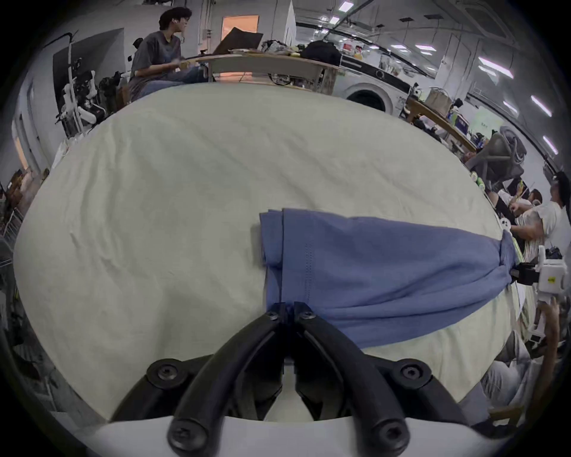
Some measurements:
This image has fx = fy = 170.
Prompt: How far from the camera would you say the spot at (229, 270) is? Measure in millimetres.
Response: From the viewpoint of this photo, the spot at (229, 270) is 129 mm away.

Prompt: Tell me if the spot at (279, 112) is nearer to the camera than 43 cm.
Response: yep

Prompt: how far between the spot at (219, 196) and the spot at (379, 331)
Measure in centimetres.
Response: The Euclidean distance from the spot at (219, 196) to the spot at (379, 331) measures 19.1 cm.

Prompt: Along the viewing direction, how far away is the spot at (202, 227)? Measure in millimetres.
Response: From the lens, the spot at (202, 227) is about 141 mm away.

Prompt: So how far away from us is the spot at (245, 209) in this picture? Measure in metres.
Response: Along the camera's viewing axis, the spot at (245, 209) is 0.158 m out.

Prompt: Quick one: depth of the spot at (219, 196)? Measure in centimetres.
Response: The distance from the camera to the spot at (219, 196) is 16.2 cm.

